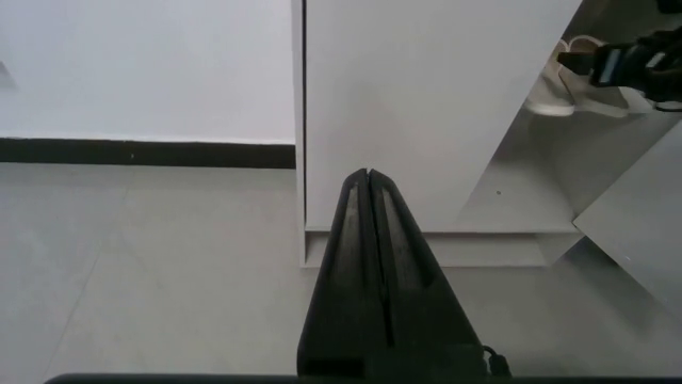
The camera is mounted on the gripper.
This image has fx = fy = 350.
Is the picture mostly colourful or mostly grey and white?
Mostly grey and white
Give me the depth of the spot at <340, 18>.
24.9 centimeters
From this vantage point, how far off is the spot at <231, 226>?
57.4 centimeters
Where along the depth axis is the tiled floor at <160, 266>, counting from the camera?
52.6 centimeters
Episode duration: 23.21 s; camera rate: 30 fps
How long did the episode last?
The episode lasted 23.21 s.
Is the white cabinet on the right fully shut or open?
Open
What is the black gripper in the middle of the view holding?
Nothing
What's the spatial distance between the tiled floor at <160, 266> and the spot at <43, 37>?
35.6 centimeters
